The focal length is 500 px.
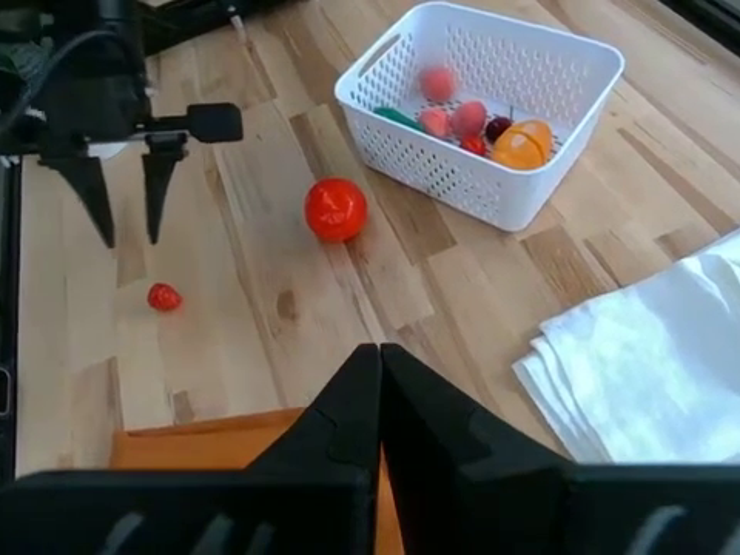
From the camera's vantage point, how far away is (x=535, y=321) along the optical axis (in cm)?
38.5

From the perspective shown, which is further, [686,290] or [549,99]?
[549,99]

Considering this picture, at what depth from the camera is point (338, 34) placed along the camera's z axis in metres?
0.60

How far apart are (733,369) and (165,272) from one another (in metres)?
0.45

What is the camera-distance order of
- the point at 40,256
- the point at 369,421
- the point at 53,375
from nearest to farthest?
1. the point at 369,421
2. the point at 53,375
3. the point at 40,256

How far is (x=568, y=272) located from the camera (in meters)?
0.40

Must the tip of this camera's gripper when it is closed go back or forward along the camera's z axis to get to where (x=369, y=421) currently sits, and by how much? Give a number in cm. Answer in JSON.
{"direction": "back", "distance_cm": 4.0}

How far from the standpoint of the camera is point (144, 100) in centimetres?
33.0

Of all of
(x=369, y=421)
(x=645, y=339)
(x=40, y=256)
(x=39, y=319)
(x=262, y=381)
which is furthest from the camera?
(x=40, y=256)

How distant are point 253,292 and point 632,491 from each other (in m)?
0.41

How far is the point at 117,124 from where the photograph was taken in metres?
0.32

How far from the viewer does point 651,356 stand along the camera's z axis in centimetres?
35.0

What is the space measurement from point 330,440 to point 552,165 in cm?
33.5

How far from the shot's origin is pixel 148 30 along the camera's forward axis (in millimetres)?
622

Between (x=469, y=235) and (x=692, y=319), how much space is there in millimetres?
170

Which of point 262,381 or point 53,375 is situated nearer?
point 262,381

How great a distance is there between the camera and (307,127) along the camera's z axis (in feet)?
1.74

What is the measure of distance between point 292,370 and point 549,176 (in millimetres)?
244

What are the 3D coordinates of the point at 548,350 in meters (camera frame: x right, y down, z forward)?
(0.124, 0.051, 0.358)

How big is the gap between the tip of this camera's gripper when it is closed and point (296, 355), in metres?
0.30

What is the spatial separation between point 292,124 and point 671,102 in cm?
36.5

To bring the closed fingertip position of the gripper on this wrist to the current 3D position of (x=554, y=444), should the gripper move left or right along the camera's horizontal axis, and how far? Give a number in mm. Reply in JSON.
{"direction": "right", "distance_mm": 119}

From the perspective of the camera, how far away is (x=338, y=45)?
0.59 meters

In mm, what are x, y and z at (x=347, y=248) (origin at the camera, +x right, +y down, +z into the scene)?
(-20, -25, 443)

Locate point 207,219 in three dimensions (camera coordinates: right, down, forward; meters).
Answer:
(-0.161, -0.057, 0.483)

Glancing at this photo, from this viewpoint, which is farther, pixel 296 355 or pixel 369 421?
pixel 296 355

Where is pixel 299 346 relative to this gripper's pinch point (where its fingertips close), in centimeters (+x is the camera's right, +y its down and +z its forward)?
(-6.0, 3.7, 29.2)
